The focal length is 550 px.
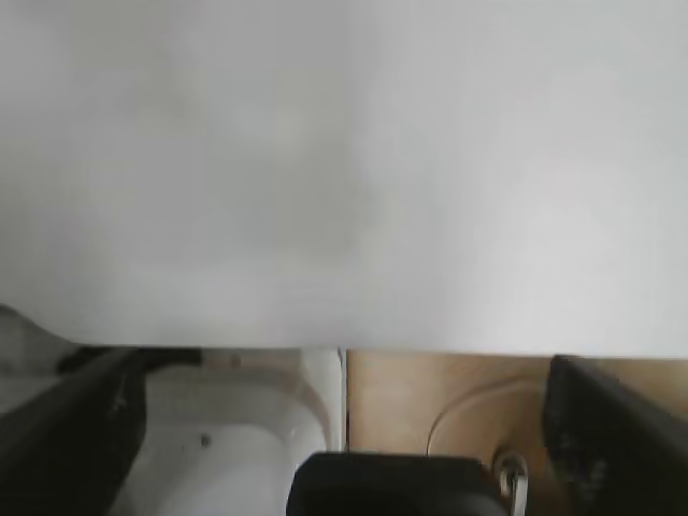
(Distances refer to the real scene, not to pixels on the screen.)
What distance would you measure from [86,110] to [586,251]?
0.255 metres

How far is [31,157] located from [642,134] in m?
0.296

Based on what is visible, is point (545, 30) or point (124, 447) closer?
point (124, 447)

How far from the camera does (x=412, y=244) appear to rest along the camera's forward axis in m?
0.279

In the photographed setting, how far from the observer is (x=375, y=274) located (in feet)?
0.932

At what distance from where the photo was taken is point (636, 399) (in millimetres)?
99

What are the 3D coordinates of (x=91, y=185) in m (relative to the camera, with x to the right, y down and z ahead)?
(-0.129, -0.030, 0.280)

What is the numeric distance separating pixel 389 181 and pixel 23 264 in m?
0.197

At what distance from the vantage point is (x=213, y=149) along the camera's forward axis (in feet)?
0.895

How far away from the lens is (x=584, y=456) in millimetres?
106

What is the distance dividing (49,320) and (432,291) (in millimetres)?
207

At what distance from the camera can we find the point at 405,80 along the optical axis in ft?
0.855

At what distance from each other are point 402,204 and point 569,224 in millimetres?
82

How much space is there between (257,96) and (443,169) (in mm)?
97

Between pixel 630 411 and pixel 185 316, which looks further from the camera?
pixel 185 316

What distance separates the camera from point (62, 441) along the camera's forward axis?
0.088 m

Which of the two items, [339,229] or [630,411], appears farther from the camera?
[339,229]

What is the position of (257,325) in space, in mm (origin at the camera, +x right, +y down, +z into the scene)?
(-48, 43, 296)

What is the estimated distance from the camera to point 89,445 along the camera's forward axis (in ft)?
0.318

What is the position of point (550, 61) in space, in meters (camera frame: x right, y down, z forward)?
(0.094, -0.084, 0.256)

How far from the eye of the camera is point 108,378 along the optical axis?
0.102 metres
